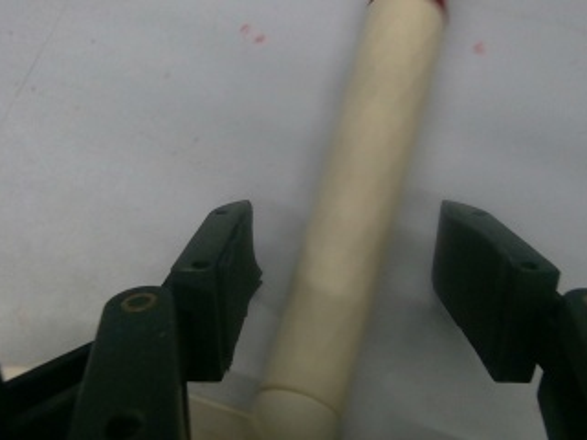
range pixel [340, 266] to the cream brush handle at [365, 184]: 2.8cm
nearest to cam (pixel [340, 266]|pixel [411, 176]): Pixel [340, 266]
the cream brush handle at [365, 184] range from camera: 10.4cm
3D dist pixel [514, 206] to pixel [422, 347]: 5.0cm
distance between pixel [411, 176] and pixel [422, 208]: 1.0cm
